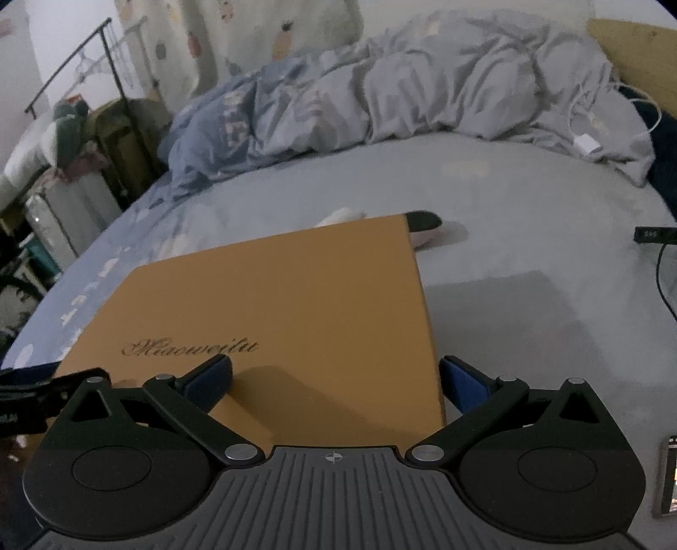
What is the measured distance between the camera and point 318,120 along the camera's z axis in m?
0.730

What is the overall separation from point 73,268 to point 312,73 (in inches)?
41.99

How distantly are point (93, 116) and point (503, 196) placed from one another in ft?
5.555

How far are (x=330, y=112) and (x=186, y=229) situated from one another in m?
0.462

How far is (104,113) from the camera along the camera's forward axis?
3.561 feet

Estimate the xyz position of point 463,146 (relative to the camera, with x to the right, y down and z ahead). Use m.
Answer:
(0.302, -0.318, 0.645)

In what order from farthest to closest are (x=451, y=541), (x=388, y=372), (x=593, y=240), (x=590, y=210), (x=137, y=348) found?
(x=590, y=210)
(x=593, y=240)
(x=137, y=348)
(x=388, y=372)
(x=451, y=541)

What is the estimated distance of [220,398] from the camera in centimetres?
11.6

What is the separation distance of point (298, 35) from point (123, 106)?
0.961 meters

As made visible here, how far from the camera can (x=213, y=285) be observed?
0.670 ft

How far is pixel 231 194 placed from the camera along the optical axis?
75.0cm

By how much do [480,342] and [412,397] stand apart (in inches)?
8.31

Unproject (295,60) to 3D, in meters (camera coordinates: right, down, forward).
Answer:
(-0.147, -0.876, 1.022)

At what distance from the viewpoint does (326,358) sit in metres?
0.137

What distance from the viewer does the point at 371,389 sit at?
4.71 inches

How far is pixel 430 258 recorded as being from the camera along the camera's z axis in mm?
397

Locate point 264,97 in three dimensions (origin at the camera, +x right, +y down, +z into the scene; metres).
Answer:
(-0.218, -0.593, 0.871)

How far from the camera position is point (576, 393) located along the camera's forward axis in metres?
0.067

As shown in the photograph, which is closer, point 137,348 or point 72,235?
point 137,348

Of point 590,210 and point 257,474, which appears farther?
point 590,210

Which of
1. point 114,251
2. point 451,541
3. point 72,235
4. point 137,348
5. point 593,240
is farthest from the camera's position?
point 72,235

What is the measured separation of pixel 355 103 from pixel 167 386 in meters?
0.841

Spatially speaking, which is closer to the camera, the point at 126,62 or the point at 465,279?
the point at 465,279
